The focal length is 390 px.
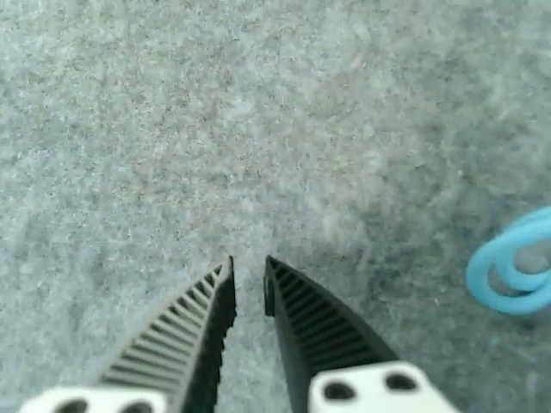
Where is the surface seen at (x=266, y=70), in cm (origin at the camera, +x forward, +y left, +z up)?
(17.3, 0.4, 6.1)

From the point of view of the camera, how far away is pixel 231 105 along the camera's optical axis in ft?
0.562

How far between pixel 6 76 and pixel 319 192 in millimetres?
169

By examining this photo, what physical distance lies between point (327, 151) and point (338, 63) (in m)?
0.041

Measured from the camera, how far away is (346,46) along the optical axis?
17.2cm

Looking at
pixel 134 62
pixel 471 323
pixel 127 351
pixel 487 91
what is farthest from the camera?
pixel 134 62

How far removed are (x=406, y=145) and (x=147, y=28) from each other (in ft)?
0.441

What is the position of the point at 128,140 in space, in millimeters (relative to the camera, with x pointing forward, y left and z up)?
(175, 65, 30)

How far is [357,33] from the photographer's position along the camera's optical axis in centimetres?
17.3

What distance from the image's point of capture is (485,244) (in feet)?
0.431

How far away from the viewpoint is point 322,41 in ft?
0.570

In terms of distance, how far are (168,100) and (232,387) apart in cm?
12.3

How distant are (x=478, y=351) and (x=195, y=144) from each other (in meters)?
0.134

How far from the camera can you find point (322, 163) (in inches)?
6.25

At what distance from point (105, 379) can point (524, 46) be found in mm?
189

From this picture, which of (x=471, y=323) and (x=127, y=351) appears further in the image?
(x=471, y=323)

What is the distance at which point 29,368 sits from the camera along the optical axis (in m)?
0.155

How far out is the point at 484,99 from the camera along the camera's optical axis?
0.513 ft

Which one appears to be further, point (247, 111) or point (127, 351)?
point (247, 111)

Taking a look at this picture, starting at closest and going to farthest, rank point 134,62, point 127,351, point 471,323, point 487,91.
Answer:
1. point 127,351
2. point 471,323
3. point 487,91
4. point 134,62

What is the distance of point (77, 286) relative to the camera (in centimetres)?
16.1

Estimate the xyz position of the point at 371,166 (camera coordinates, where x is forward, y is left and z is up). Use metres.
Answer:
(0.155, -0.039, 0.016)

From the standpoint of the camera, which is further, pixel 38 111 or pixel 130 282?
pixel 38 111
